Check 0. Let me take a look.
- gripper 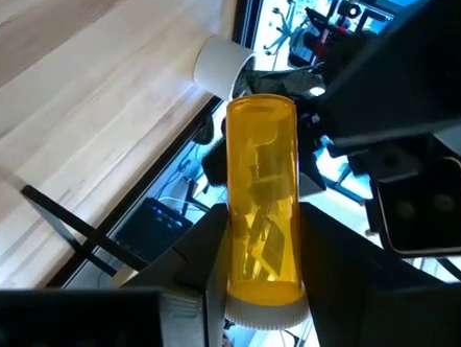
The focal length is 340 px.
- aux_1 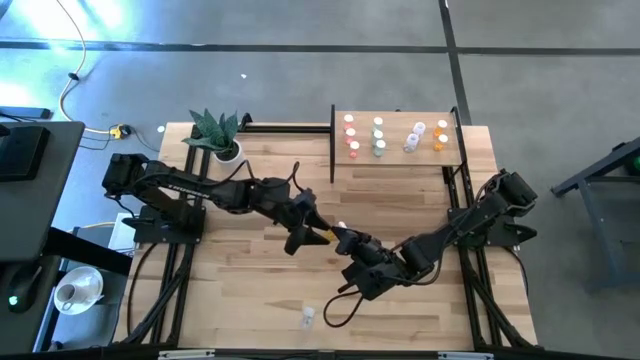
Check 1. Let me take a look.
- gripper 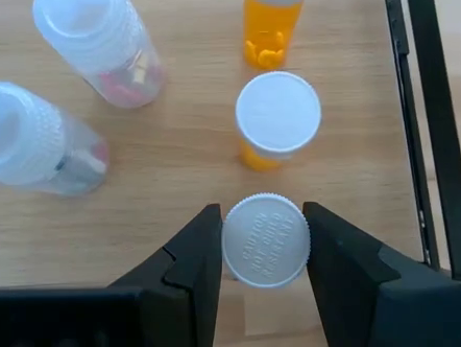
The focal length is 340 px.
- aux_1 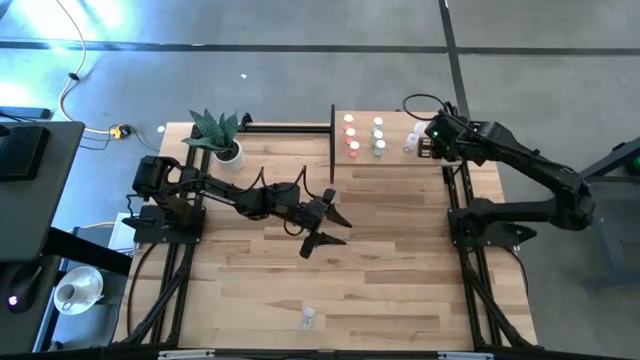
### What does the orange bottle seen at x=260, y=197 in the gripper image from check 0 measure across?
2.0 cm

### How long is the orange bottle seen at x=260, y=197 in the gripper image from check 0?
6.0 cm

